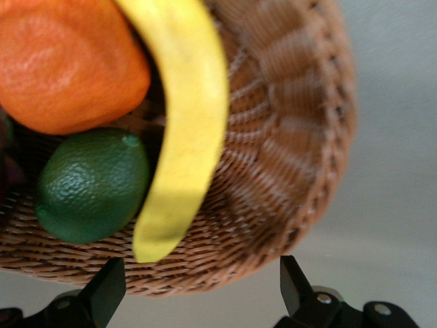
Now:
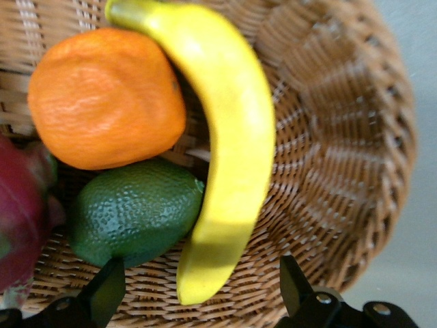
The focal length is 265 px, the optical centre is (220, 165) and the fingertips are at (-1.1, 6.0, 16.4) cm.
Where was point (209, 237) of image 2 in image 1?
[161, 200]
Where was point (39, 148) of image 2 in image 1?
out of view
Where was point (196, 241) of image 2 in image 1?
[149, 203]
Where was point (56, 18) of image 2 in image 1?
out of view
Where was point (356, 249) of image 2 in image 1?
[298, 214]
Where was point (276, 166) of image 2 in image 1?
[234, 134]
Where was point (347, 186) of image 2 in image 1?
[296, 155]
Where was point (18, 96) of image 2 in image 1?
out of view
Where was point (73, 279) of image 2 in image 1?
[29, 236]
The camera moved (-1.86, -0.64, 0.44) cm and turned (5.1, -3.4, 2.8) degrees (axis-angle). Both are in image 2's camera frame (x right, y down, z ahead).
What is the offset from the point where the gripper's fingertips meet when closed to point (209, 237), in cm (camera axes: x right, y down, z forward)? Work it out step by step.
Same point in image 1: (161, 200)
Lens distortion: small
Corrected for the turn = (161, 200) rotated by (-5.1, 3.4, -2.8) degrees = (179, 226)
Parallax in x = 179 - 209 = -30 px
Pixels from centre = 179 - 220 = -41 px
Depth = (focal length × move right - pixels from centre × move ahead) / parallax = (265 × (-1.86) - (-41) × 0.44) / (-30) = (-492.9 - (-18.04)) / (-30) = -474.86 / (-30) = 15.8 cm
Right of the camera = (x - centre x) × depth / focal length = (209 - 220) × 15.8 / 265 = -0.7 cm
Down from the camera = (y - centre y) × depth / focal length = (237 - 165) × 15.8 / 265 = 4.3 cm
From the fingertips = (right, down, depth) - fingertips = (-0.7, 4.3, 15.8) - (-1.1, 6.0, 16.4) = (0.4, -1.7, -0.6) cm
Between the fingers? maybe
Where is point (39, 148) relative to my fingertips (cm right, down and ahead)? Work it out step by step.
Same point in image 1: out of view, so can't triangulate
Estimated depth ≈ 14.8 cm
Right of the camera = (x - centre x) × depth / focal length = (39 - 220) × 14.8 / 265 = -10.1 cm
Down from the camera = (y - centre y) × depth / focal length = (148 - 165) × 14.8 / 265 = -0.9 cm
From the fingertips = (right, down, depth) - fingertips = (-10.1, -0.9, 14.8) - (-1.1, 6.0, 16.4) = (-9.0, -6.9, -1.6) cm
Between the fingers? no
